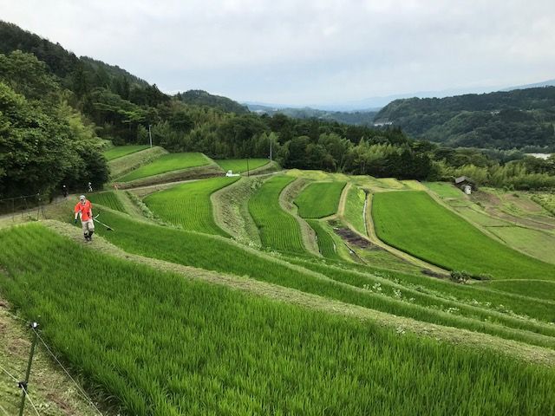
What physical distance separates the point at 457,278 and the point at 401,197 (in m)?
29.7

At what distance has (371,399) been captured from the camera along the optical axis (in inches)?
150

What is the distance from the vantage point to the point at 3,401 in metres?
3.79

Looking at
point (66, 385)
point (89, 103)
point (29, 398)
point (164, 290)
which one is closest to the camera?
point (29, 398)

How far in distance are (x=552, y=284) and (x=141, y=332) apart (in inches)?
938

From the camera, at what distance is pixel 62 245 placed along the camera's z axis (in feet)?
32.9

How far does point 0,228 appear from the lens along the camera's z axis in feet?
42.2

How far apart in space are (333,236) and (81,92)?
66.4 metres

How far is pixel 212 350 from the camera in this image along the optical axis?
185 inches

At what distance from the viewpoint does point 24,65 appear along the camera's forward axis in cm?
3328

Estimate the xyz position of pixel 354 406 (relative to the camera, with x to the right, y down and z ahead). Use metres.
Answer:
(0.78, 2.01, 3.69)

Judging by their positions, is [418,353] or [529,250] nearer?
[418,353]

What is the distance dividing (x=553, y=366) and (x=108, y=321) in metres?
6.32

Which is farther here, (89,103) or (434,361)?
(89,103)

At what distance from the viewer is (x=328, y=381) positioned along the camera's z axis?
404 centimetres

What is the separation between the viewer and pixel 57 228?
39.1 feet

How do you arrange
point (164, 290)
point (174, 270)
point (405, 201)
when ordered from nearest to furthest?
point (164, 290) → point (174, 270) → point (405, 201)

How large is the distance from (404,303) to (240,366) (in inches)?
239

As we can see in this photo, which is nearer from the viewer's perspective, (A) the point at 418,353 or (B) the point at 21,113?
(A) the point at 418,353

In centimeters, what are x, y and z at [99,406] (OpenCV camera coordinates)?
(-197, 220, 404)

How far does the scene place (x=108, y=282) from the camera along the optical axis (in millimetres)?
7328

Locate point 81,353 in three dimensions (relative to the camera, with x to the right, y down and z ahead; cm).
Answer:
(-246, 183, 459)

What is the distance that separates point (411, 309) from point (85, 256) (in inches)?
319
